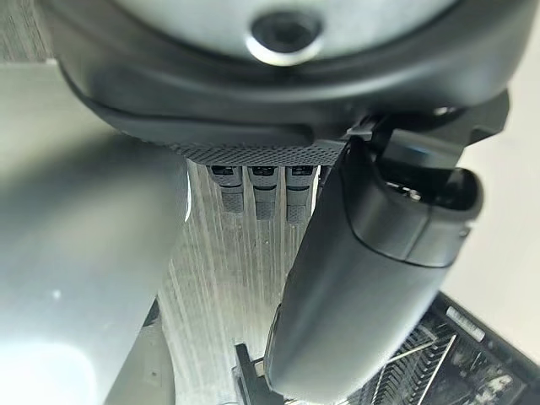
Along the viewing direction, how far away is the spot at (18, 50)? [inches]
17.8
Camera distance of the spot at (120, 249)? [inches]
2.8
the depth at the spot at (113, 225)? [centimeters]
6.9
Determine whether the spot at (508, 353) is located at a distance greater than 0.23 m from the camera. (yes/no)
yes
